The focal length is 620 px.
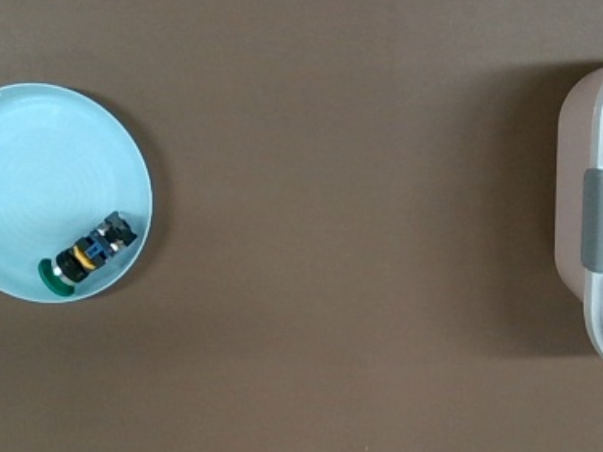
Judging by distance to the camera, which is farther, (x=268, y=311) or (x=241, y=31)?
(x=268, y=311)

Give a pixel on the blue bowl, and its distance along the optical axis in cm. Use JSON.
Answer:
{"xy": [7, 167], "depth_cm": 53.1}

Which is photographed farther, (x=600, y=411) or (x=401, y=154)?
(x=600, y=411)

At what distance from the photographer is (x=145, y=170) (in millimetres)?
513

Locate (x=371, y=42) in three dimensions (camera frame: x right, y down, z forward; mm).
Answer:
(57, -149, 509)

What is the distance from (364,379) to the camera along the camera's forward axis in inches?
22.26

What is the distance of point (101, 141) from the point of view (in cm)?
52.5

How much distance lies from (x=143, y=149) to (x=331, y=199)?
0.16 metres

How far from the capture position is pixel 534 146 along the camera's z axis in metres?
0.52

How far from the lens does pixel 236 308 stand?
555 millimetres

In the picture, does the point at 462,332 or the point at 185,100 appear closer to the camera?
the point at 185,100

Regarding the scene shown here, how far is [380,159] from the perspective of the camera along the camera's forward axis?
0.53 m

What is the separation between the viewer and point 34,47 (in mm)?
515

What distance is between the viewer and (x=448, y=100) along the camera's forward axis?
0.52 m

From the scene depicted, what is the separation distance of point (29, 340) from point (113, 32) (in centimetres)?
28.3

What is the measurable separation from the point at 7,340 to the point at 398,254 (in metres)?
0.36

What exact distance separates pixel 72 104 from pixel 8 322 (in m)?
0.21

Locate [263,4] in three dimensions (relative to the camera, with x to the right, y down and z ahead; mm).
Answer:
(-30, -178, 505)
